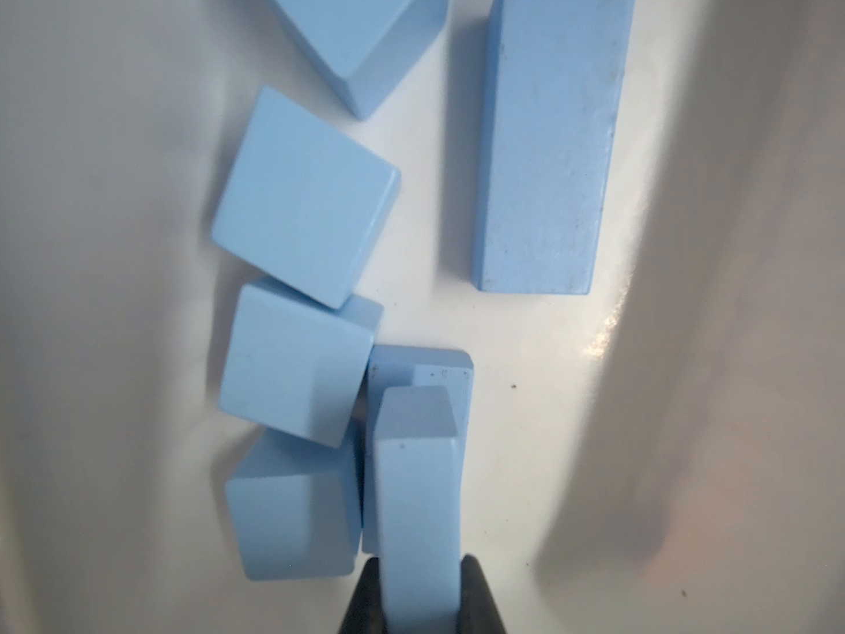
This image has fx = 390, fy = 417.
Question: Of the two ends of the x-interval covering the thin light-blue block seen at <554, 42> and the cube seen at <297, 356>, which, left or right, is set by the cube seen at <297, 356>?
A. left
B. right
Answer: A

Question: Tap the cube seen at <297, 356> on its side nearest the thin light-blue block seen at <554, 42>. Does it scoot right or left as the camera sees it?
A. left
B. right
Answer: A

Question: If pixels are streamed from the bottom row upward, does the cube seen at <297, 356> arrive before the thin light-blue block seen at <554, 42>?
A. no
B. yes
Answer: B

